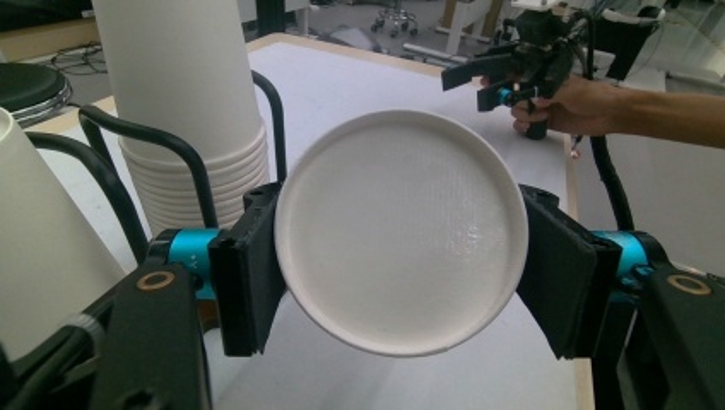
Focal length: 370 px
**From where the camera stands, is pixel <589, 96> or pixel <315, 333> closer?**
Pixel <315, 333>

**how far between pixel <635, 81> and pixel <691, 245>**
Around 1.66 m

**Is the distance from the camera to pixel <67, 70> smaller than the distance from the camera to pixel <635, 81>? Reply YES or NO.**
YES

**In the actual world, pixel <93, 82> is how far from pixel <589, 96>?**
Around 2.28 m

